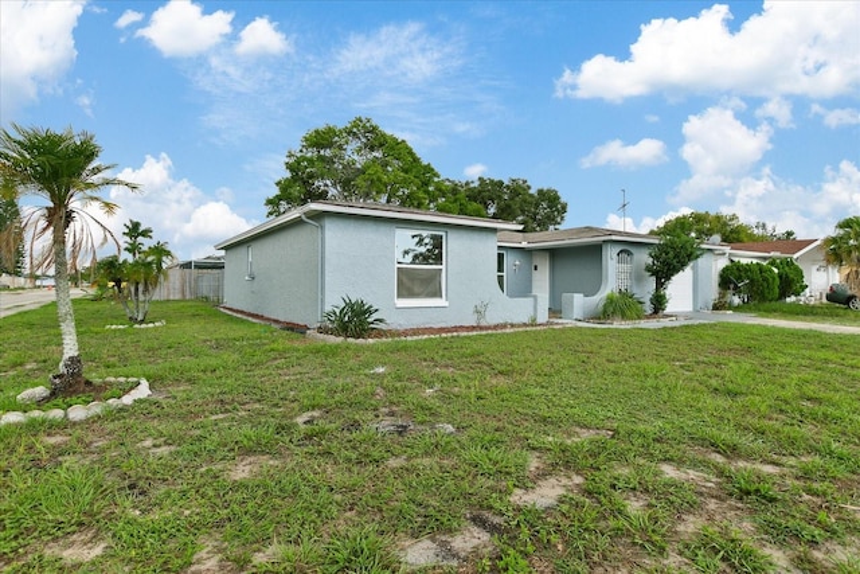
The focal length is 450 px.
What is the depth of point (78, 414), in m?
3.879
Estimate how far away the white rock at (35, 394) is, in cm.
425.4
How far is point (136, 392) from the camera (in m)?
4.492
